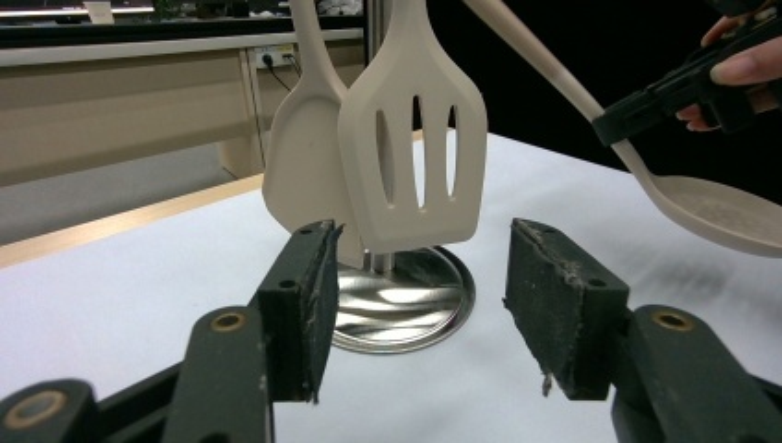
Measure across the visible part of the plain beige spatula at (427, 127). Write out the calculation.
Actual size ≈ 7.0 cm
Opposite edges: (340, 127), (485, 127)
Size in pixels = 485 − 340 = 145 px
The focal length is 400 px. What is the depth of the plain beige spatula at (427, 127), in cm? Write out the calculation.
Depth = focal length × actual size / size in pixels = 400 × 7.0 / 145 = 19.3 cm
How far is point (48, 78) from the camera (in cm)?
108.4
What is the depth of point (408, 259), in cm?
33.8
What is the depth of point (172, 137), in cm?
133.5
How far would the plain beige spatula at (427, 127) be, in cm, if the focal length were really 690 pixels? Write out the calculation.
Depth = focal length × actual size / size in pixels = 690 × 7.0 / 145 = 33.3 cm
